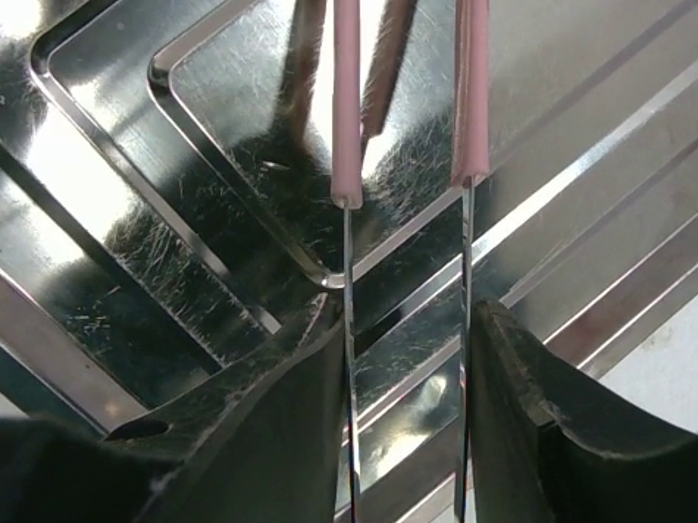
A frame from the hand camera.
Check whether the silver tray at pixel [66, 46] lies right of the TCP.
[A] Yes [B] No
[B] No
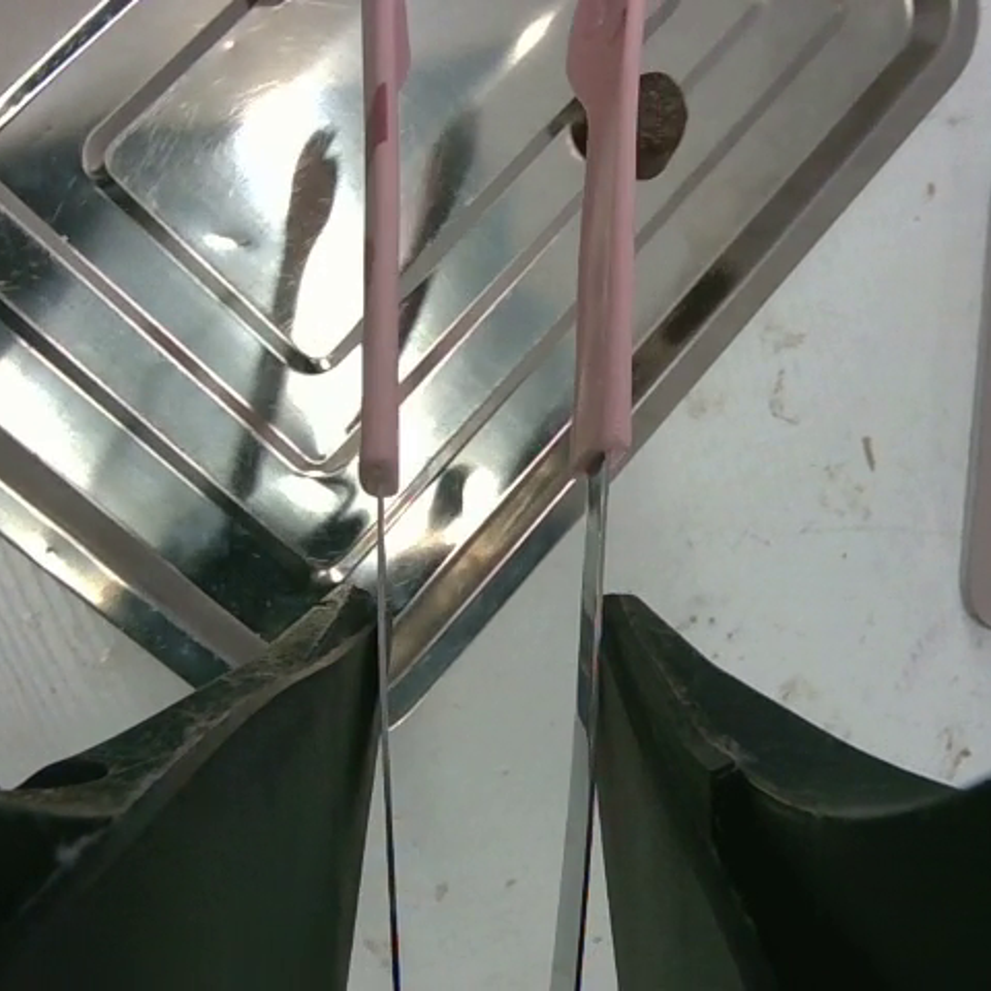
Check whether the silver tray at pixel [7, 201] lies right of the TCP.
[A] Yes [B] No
[B] No
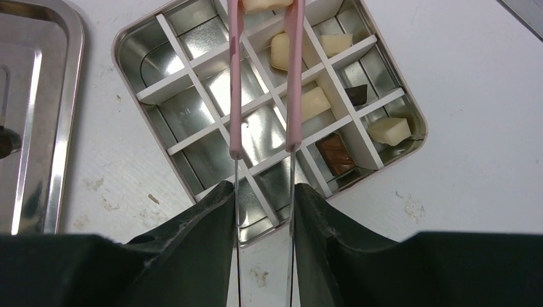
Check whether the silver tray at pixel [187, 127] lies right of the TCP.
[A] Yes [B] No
[B] No
